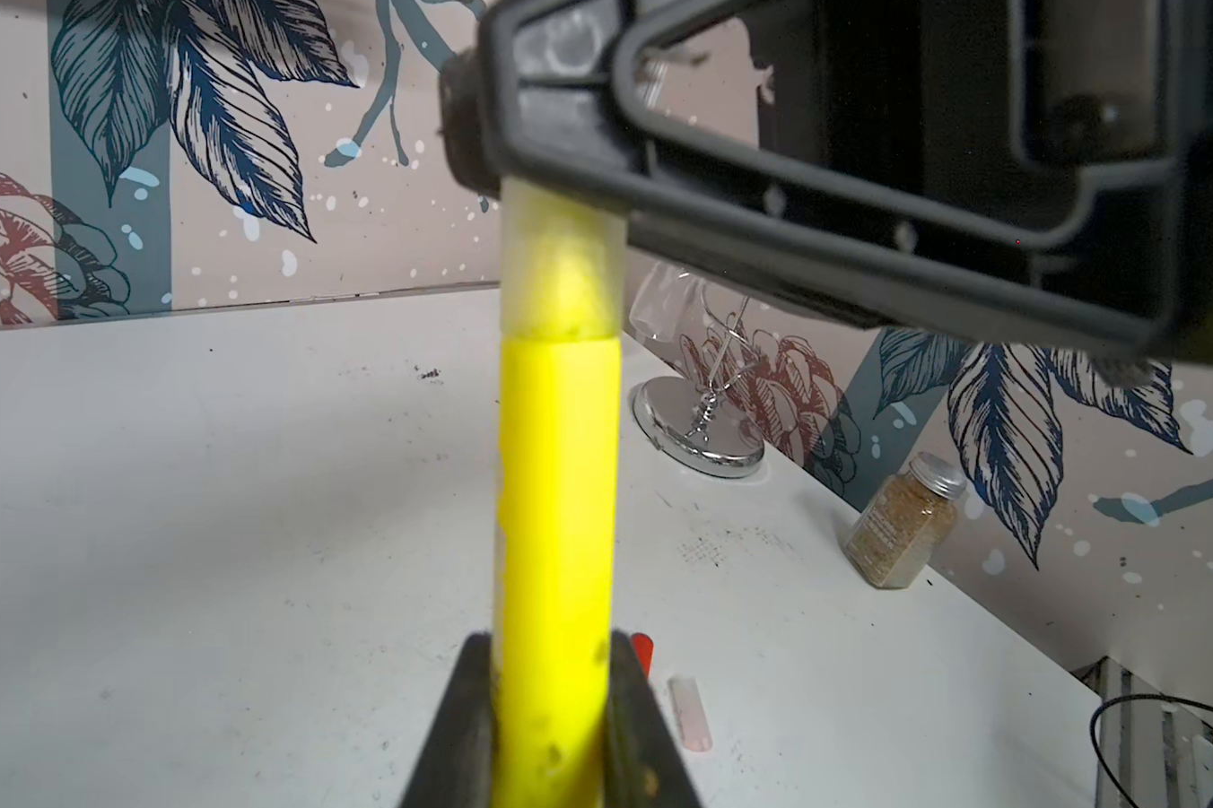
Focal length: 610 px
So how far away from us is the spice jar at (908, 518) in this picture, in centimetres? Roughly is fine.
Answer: 53 cm.
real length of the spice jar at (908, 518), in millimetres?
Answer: 122 mm.
